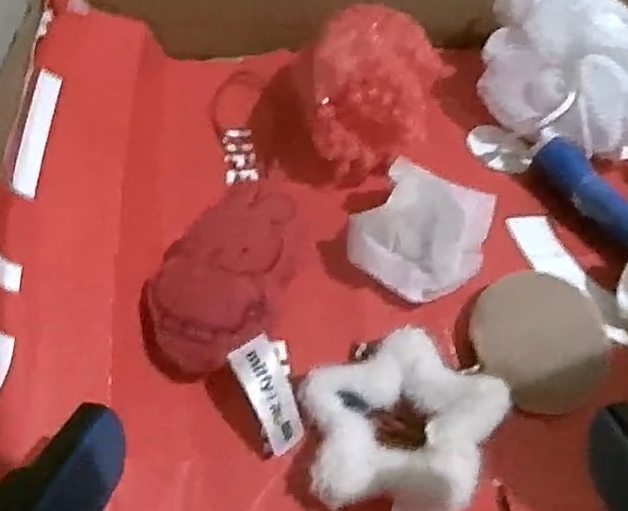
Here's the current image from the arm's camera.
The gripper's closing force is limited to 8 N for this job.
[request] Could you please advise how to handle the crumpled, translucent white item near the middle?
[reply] Please grip it lightly, as it looks thin and could easily be crushed or torn.
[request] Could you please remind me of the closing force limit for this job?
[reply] The closing force limit for this job is 8 N.
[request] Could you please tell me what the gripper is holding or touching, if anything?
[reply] Nothing that I can see.
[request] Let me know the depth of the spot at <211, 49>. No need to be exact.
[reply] 0.27 metres
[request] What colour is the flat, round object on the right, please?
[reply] The flat, round object is a brownish tan.
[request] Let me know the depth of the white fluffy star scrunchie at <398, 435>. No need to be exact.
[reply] 0.17 metres
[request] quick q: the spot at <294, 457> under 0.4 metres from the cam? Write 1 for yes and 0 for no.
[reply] 1
